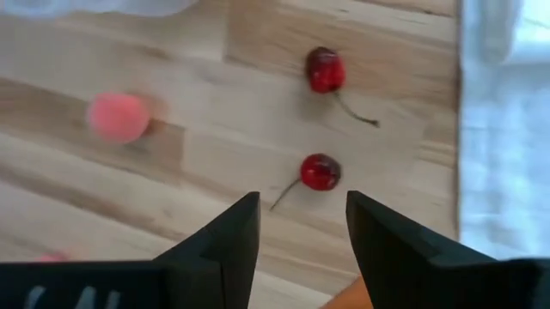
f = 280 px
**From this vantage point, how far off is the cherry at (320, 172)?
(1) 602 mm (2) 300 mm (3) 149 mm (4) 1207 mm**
(3) 149 mm

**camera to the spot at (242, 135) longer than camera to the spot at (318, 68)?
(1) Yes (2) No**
(1) Yes

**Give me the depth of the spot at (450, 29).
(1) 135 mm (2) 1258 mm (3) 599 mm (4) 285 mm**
(1) 135 mm

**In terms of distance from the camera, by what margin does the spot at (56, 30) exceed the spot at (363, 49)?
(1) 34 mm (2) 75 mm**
(1) 34 mm

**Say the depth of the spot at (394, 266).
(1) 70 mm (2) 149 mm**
(1) 70 mm

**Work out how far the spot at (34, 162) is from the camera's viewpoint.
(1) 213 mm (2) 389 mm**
(1) 213 mm

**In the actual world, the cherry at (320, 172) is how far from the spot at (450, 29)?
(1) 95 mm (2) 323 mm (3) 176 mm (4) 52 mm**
(1) 95 mm

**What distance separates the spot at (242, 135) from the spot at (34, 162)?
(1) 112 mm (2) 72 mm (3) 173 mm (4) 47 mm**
(3) 173 mm

